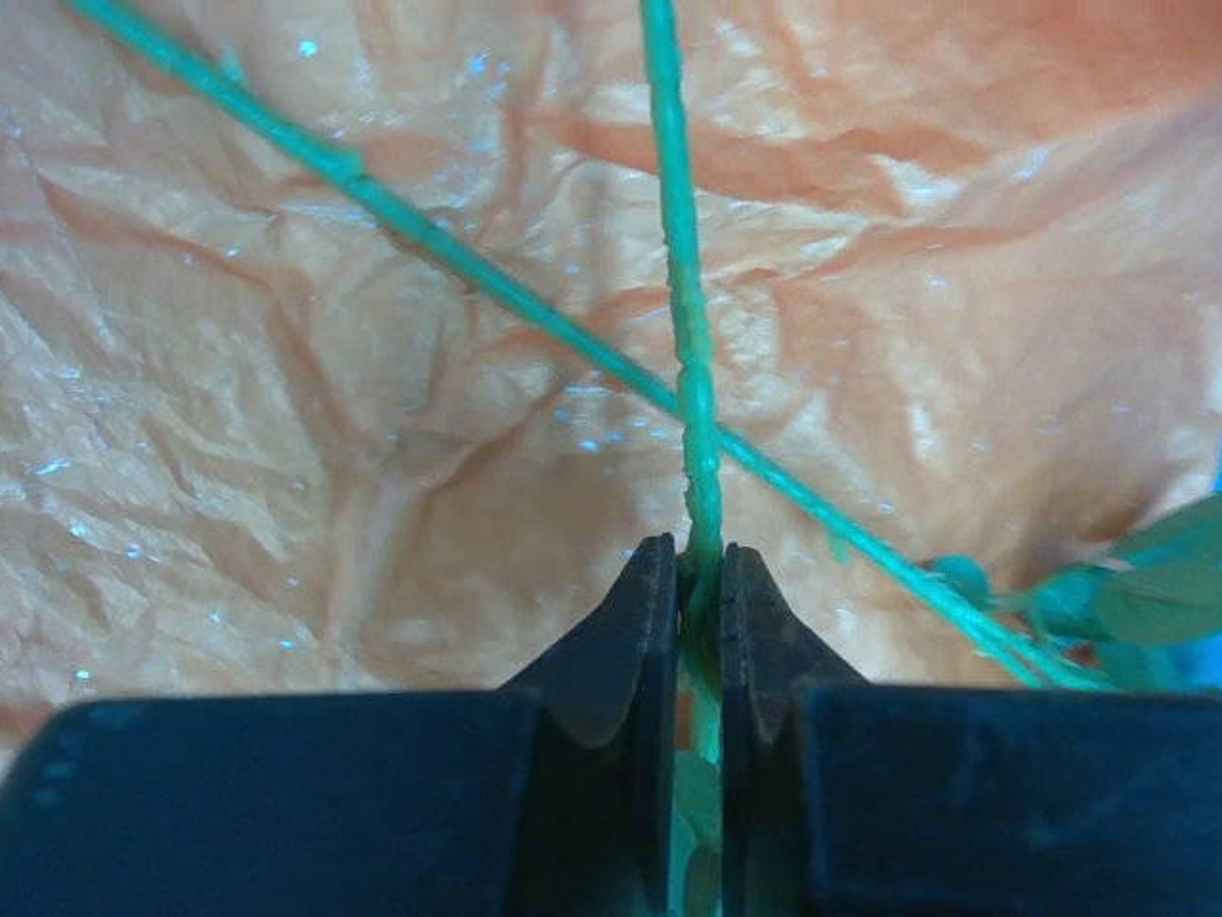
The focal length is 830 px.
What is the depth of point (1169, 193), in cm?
20.7
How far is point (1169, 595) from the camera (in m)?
0.210
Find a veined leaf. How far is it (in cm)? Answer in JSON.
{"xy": [1161, 606], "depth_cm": 20.9}
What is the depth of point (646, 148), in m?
0.146
